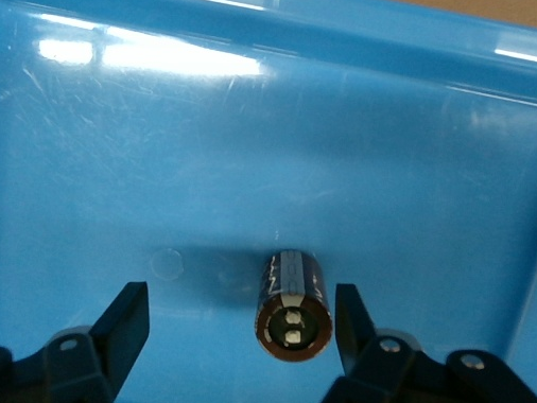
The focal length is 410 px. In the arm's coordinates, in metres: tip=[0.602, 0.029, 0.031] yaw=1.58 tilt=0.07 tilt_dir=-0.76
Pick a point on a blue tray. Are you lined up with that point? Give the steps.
Blue tray: at (160, 122)
Spot straight below the gripper: (248, 278)
Error right in the picture ≈ -0.038 m
Error up in the picture ≈ 0.076 m
Picture right, in the arm's axes = (cos(yaw), sin(yaw)) = (cos(1.58), sin(1.58)) = (-0.009, 1.000)
Picture up, in the arm's axes = (-sin(yaw), cos(yaw)) = (-1.000, -0.009)
Move = error right * picture right + error up * picture up = -0.038 * (-0.009, 1.000) + 0.076 * (-1.000, -0.009) = (-0.076, -0.039) m
Goal = tip + move = (0.602, 0.029) + (-0.076, -0.039) = (0.526, -0.010) m
Distance to move = sqrt((-0.076)^2 + (-0.039)^2) = 0.085 m
Lined up (within 0.02 m)? 0.085 >= 0.02, so no
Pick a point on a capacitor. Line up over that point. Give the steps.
Capacitor: at (292, 325)
Spot straight below the gripper: (248, 278)
Error right in the picture ≈ 0.020 m
Error up in the picture ≈ 0.005 m, after correcting for the viewing angle (in raw pixels, the point is below the landing spot)
Picture right, in the arm's axes = (cos(yaw), sin(yaw)) = (cos(1.58), sin(1.58)) = (-0.009, 1.000)
Picture up, in the arm's axes = (-sin(yaw), cos(yaw)) = (-1.000, -0.009)
Move = error right * picture right + error up * picture up = 0.020 * (-0.009, 1.000) + 0.005 * (-1.000, -0.009) = (-0.005, 0.020) m
Goal = tip + move = (0.602, 0.029) + (-0.005, 0.020) = (0.597, 0.049) m
Distance to move = sqrt((-0.005)^2 + 0.020^2) = 0.021 m
Lined up already (within 0.02 m)? 0.021 >= 0.02, so no
